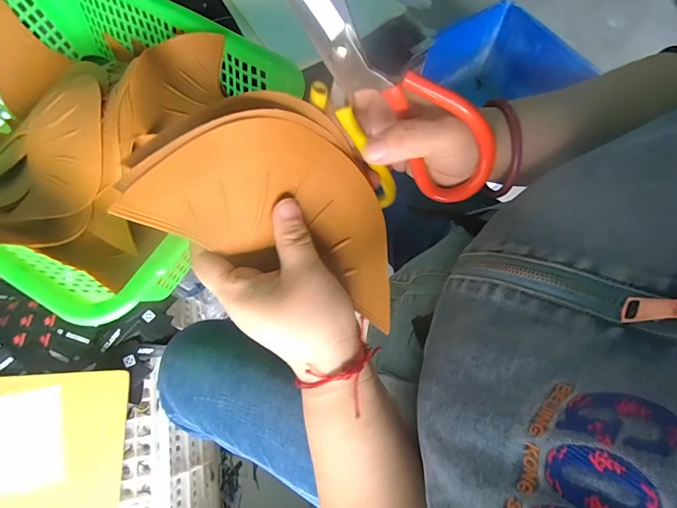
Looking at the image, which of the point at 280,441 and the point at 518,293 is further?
the point at 280,441

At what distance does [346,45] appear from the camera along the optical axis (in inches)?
8.25

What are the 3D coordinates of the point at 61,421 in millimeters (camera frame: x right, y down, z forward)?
(-380, 230, 514)

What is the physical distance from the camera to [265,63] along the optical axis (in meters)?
0.37

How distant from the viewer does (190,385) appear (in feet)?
1.31

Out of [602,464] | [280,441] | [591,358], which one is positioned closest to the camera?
[602,464]

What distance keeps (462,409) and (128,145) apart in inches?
12.90

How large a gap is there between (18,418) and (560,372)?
0.65 meters

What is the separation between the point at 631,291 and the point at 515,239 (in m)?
0.07

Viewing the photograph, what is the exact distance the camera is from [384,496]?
0.719ft

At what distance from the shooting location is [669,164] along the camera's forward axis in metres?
0.19

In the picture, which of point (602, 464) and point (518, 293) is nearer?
point (602, 464)

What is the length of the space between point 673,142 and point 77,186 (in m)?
0.45

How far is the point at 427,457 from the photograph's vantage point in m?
0.21

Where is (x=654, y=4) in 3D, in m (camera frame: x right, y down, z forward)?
(1.087, -0.858, 1.287)

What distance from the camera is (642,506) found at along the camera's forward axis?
0.415ft

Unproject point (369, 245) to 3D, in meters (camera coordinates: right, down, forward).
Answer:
(0.021, -0.006, 0.252)

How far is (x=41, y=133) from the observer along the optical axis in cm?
36.1

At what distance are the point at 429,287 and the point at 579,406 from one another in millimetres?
177

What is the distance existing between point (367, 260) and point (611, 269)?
0.13 metres

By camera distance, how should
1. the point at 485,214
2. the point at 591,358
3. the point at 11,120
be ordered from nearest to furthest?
1. the point at 591,358
2. the point at 485,214
3. the point at 11,120

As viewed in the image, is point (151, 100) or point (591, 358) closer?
point (591, 358)

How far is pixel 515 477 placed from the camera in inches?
6.38
